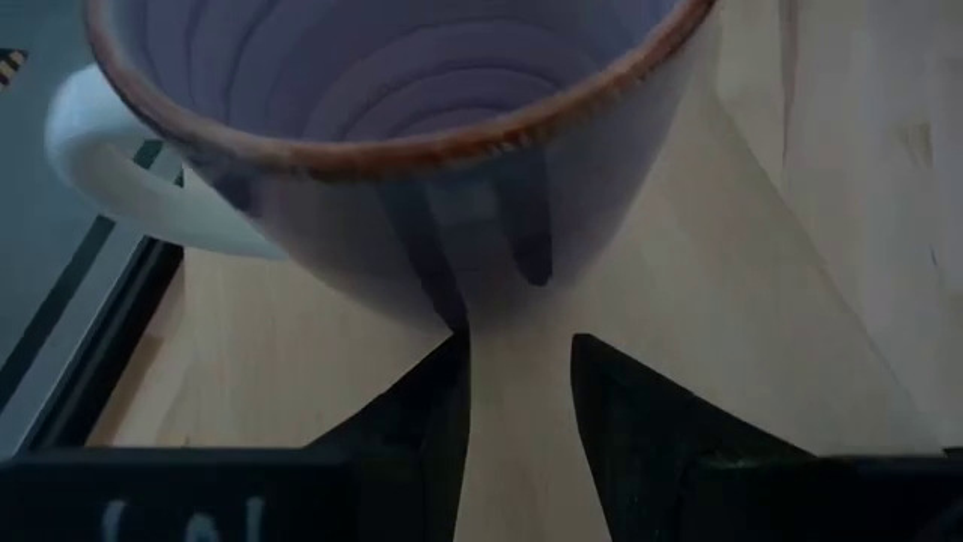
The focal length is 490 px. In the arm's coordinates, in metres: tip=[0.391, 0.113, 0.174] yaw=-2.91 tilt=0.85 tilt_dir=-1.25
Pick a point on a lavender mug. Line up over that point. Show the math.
Lavender mug: at (429, 194)
Spot straight below the gripper: (529, 360)
Error right in the image ≈ -0.010 m
Error up in the image ≈ 0.000 m
Image right, in the arm's axes = (cos(yaw), sin(yaw)) = (cos(-2.91), sin(-2.91)) = (-0.973, -0.230)
Image up, in the arm's axes = (-sin(yaw), cos(yaw)) = (0.230, -0.973)
Move = error right · image right + error up · image up = -0.010 · (-0.973, -0.230) + 0.000 · (0.230, -0.973) = (0.010, 0.002) m
Target = tip + move = (0.391, 0.113) + (0.010, 0.002) = (0.401, 0.115) m
Distance to move = √(0.010² + 0.002²) = 0.010 m
Lined up before moving (within 0.02 m)? 0.010 < 0.02, so yes
